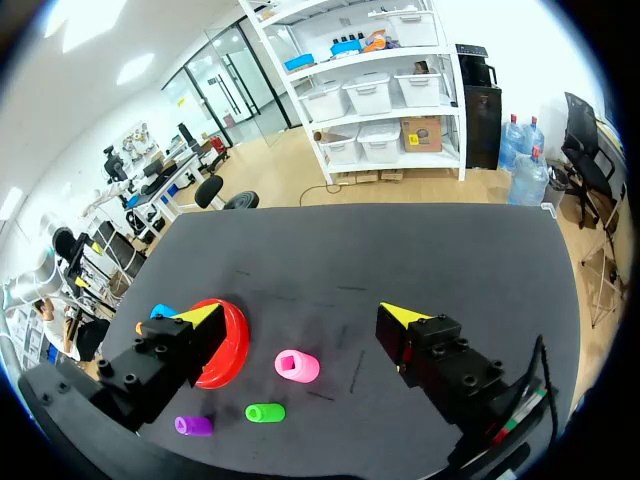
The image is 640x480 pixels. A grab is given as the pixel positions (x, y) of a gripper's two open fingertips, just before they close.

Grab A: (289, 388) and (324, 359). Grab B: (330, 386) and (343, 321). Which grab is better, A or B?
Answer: A

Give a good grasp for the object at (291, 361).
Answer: [[292, 387], [307, 346]]

